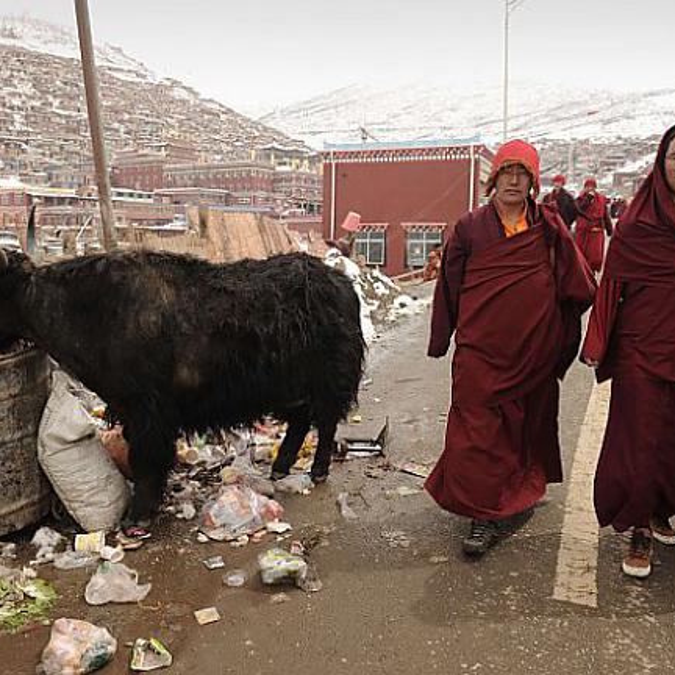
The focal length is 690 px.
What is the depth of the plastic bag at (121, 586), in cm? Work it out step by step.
Opposite edges: (84, 590), (151, 585)
Real span ≈ 27.1 cm
Apparent span = √((151 − 84)² + (590 − 585)²) = 67 px
Distance = focal length × real span ÷ apparent span = 690 × 27.1 ÷ 67 = 279.1 cm
